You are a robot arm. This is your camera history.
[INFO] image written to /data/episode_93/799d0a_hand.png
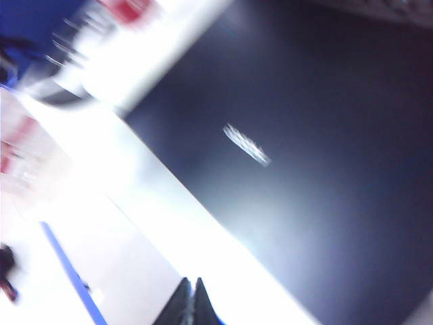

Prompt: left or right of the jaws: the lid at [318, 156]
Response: Right.

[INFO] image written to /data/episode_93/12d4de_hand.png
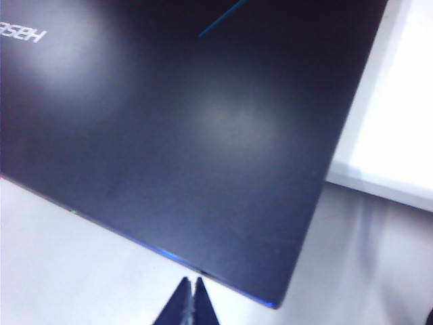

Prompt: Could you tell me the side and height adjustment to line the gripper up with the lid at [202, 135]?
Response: 0.1 centimeters to the right, then 3.1 centimeters up.

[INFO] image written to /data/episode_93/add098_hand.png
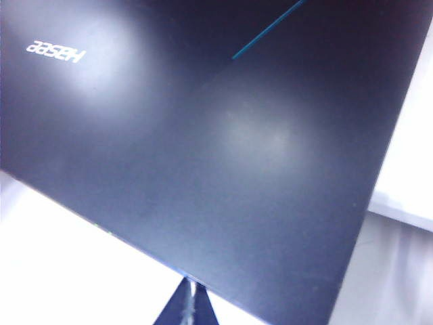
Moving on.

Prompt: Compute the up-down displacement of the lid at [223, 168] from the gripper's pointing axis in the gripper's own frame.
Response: 2.1 centimeters up.

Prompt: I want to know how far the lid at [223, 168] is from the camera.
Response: 11.2 centimeters.

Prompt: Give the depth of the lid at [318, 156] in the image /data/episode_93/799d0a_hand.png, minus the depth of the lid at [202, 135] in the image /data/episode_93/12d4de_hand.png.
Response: 14.4 centimeters.

